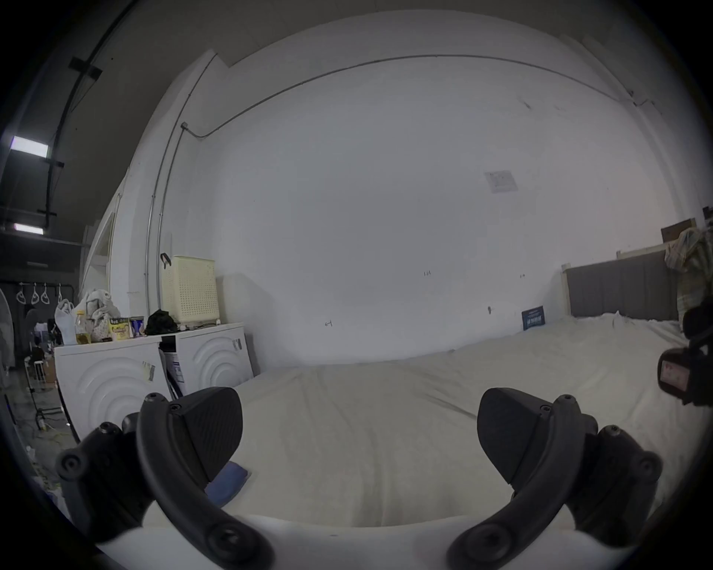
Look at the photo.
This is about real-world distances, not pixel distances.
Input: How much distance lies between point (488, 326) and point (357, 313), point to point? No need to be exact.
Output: About 795 mm
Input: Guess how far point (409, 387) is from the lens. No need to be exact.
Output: About 710 mm
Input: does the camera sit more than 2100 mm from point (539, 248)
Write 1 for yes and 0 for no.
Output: 0
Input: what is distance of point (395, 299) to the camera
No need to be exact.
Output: About 1211 mm
